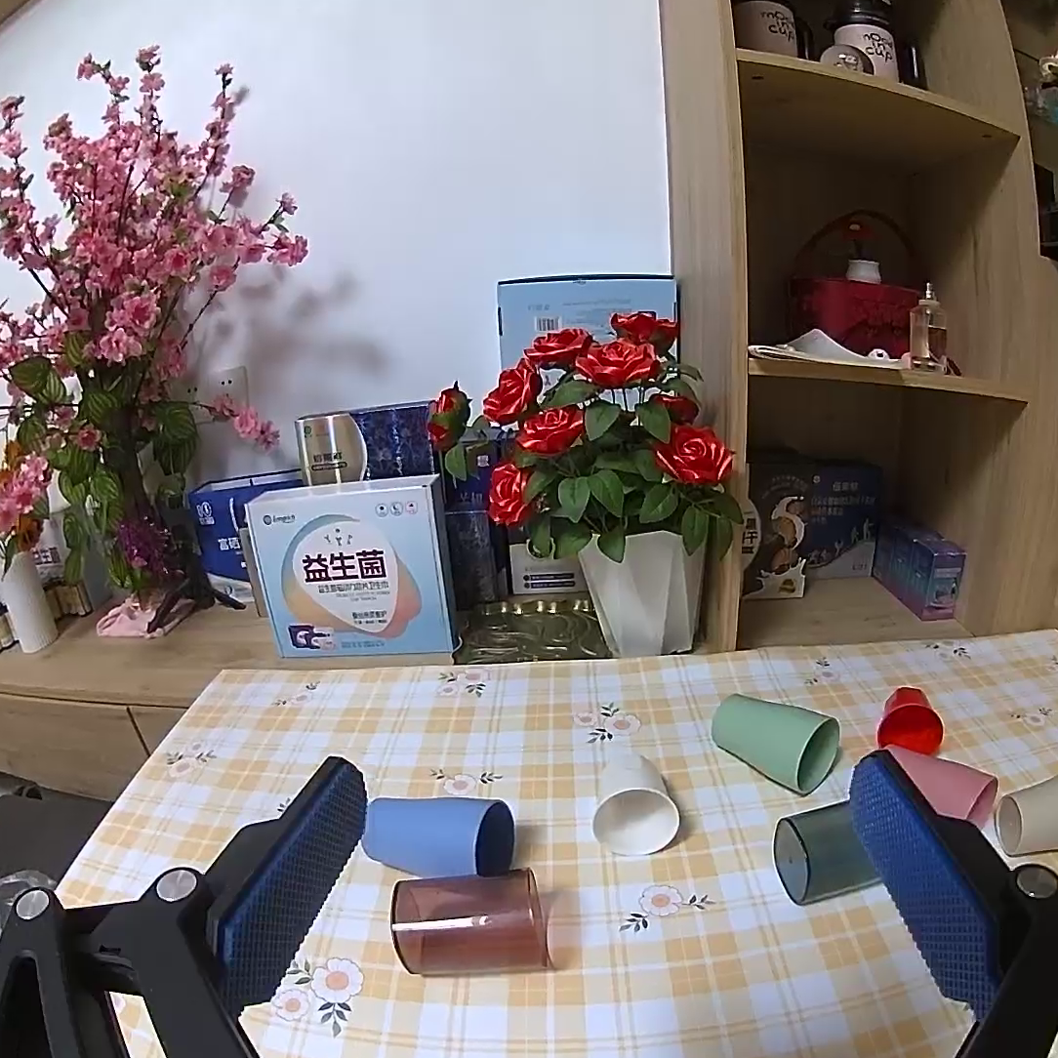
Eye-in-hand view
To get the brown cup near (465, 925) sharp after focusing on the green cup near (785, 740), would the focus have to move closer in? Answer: yes
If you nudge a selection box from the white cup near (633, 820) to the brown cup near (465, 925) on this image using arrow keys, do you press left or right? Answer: left
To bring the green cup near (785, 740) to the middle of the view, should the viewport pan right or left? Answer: right
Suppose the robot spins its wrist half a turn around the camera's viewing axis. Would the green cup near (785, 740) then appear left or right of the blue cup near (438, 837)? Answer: left
